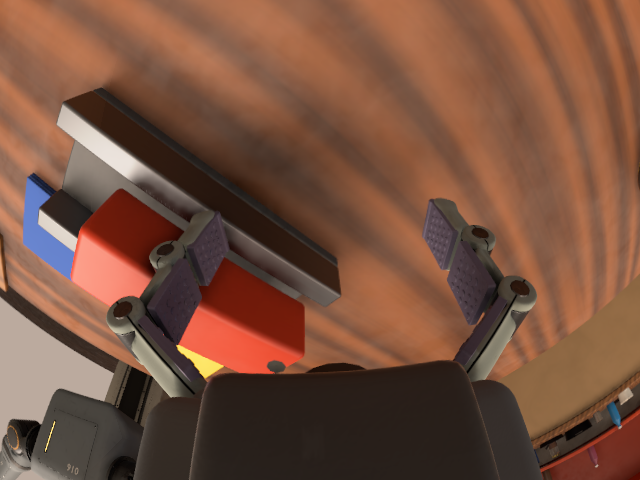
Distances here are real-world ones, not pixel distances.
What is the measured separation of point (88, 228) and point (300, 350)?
0.396 feet

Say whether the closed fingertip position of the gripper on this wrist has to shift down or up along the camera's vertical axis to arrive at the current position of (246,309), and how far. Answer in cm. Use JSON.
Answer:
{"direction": "down", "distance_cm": 4.4}

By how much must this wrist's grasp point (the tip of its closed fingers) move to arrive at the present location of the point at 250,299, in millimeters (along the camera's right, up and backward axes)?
(-36, -40, -7)

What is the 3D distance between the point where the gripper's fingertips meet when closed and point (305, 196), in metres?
0.04

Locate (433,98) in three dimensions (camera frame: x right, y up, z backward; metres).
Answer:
(0.064, 0.080, -0.144)

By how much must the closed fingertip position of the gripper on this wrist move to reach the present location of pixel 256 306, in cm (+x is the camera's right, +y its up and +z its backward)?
(-3.3, -4.4, -0.7)

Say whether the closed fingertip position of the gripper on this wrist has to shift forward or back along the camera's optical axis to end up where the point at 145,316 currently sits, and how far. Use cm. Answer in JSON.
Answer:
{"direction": "back", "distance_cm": 6.0}

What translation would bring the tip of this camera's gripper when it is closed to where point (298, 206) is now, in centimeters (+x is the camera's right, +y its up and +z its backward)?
(-1.3, 1.2, -4.5)

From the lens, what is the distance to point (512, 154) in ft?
0.54

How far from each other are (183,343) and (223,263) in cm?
5.0

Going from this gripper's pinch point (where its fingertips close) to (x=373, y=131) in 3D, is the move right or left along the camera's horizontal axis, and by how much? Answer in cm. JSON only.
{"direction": "right", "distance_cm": 3.1}

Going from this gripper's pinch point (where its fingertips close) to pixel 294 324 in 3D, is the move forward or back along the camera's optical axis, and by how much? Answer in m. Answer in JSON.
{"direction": "forward", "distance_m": 0.019}

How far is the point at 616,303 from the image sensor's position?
1468 millimetres

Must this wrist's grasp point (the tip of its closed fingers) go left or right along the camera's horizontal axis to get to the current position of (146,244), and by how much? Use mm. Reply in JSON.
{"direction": "left", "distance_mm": 79}

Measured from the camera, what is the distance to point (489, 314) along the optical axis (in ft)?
0.25

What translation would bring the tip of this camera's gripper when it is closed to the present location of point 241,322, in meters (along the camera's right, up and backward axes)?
(-0.037, -0.049, 0.007)

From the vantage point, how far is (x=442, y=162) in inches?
6.62

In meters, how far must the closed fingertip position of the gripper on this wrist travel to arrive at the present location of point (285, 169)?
0.05

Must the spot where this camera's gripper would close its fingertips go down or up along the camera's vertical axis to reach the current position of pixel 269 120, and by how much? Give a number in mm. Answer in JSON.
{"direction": "up", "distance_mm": 57}
